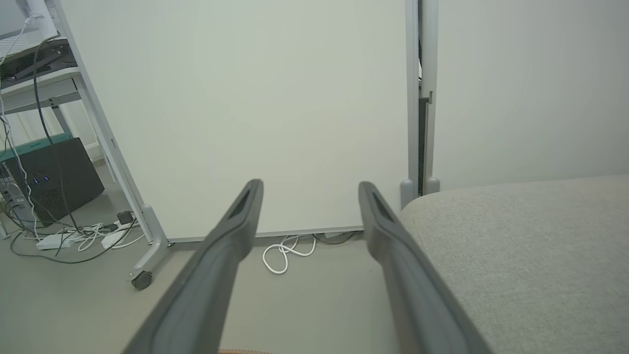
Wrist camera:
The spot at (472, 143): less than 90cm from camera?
yep

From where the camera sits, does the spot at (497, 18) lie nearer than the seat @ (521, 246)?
nope

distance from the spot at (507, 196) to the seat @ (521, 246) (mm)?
about 135mm

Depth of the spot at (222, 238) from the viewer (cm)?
about 7.6cm

